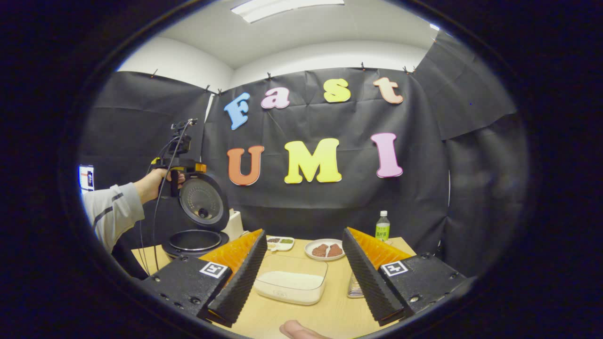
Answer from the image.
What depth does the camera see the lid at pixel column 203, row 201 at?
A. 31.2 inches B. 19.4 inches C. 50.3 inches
B

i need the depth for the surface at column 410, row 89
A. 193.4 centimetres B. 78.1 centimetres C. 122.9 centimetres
B

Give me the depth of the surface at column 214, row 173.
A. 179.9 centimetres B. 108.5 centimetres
B

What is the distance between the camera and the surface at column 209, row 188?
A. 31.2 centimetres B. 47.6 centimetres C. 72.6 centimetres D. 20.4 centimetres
B

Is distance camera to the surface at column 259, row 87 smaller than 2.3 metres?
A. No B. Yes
B

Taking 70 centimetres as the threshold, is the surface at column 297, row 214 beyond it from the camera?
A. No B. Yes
B

